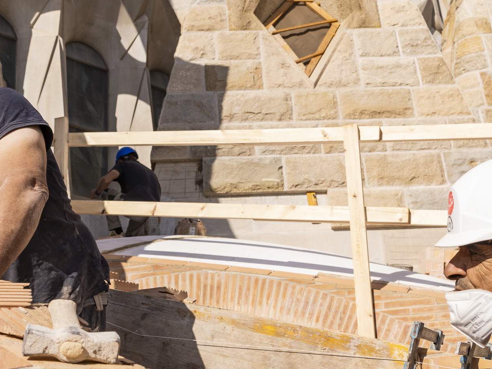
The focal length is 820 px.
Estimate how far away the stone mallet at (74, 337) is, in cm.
148.4
